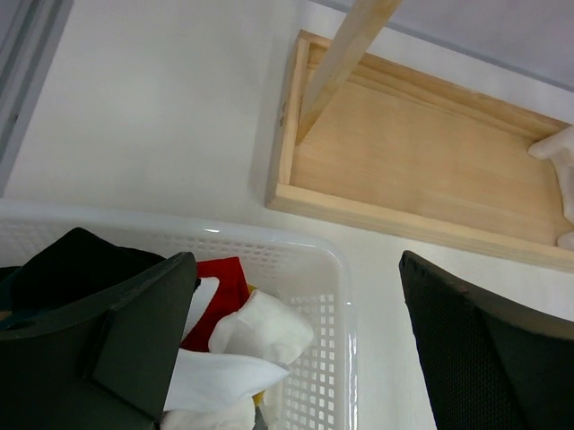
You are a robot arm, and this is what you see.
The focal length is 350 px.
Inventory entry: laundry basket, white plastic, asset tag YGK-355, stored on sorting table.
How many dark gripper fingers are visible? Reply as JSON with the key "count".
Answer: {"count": 2}
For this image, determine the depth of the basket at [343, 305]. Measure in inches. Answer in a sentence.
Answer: The distance between the lens and the basket at [343, 305] is 12 inches.
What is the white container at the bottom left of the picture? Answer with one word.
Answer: Basket
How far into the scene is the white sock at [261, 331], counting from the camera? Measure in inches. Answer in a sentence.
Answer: The range from the camera to the white sock at [261, 331] is 11 inches.
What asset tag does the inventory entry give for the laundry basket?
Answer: Asset tag YGK-355
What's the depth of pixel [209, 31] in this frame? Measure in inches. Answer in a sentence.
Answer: Seen from the camera, pixel [209, 31] lies at a depth of 19 inches.
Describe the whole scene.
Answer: A white plastic basket holding a jumble of white, red and black fabric items sits on a pale surface. Behind it is a shallow light-wood frame or tray with an upright wooden post, and some white fabric shows at the right edge. Two dark gripper fingers reach in from the lower part of the view.
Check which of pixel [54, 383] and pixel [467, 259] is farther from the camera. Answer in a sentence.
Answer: In terms of distance to the camera, between pixel [54, 383] and pixel [467, 259] the larger belongs to pixel [467, 259].
